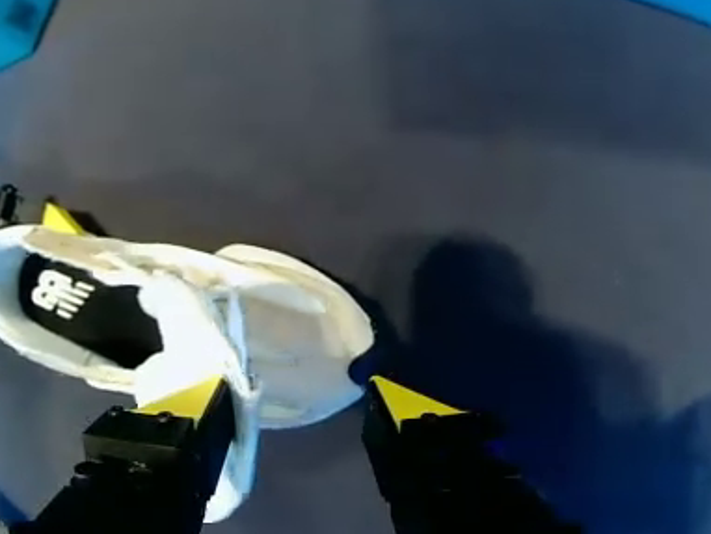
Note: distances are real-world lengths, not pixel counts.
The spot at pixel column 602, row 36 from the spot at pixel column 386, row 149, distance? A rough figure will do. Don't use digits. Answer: Eight inches.
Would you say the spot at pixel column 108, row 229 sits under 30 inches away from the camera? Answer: Yes.
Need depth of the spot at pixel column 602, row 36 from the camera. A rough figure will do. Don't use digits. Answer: Nine inches.
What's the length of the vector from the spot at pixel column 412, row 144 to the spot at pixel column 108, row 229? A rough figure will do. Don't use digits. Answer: Nine inches.
